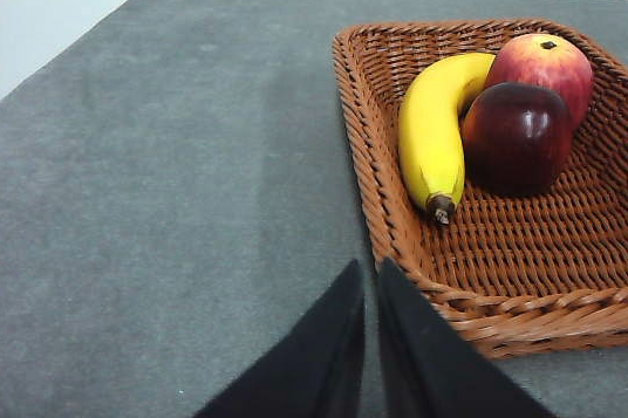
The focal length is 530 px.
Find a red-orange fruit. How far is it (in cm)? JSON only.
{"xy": [541, 63], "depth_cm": 34.5}
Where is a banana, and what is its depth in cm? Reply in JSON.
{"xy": [435, 135], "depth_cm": 32.0}
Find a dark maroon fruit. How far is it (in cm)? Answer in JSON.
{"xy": [518, 135], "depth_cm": 30.5}
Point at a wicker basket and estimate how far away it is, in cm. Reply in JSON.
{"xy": [375, 171], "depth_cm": 26.7}
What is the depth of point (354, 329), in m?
0.100
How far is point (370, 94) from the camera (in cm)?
41.9
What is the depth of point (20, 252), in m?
0.297
